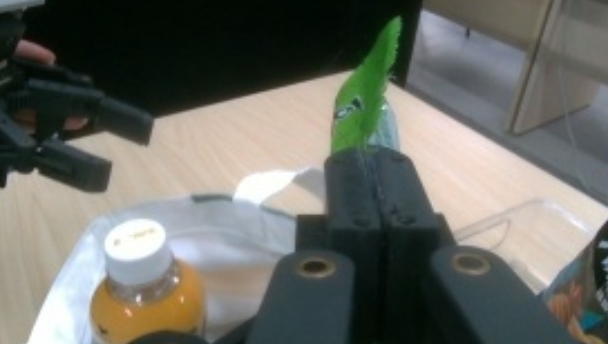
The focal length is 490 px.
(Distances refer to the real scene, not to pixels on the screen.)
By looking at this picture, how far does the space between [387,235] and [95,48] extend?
4.390 feet

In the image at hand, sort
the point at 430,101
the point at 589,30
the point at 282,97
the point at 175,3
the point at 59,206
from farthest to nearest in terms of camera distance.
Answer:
the point at 430,101
the point at 589,30
the point at 175,3
the point at 282,97
the point at 59,206

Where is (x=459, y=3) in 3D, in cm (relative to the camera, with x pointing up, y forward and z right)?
(67.5, 189.8, 62.2)

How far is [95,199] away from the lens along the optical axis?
518 mm

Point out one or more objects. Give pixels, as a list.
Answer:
- packet (372, 92)

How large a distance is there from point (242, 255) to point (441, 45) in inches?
99.53

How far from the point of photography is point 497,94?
216.3 centimetres

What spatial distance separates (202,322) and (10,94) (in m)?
0.20

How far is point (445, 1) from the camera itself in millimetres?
1952

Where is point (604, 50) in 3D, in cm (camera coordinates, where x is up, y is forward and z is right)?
(39.3, 151.6, 97.1)

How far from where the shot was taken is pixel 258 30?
1493mm

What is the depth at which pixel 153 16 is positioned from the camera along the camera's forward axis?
1.29 metres

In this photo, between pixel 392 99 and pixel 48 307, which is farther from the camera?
pixel 392 99

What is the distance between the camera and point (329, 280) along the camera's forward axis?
66 mm

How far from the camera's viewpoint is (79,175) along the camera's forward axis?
11.40 inches

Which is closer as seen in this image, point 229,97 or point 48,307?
point 48,307

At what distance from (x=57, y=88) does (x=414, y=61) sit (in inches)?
90.40

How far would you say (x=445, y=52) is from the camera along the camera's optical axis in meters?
2.55
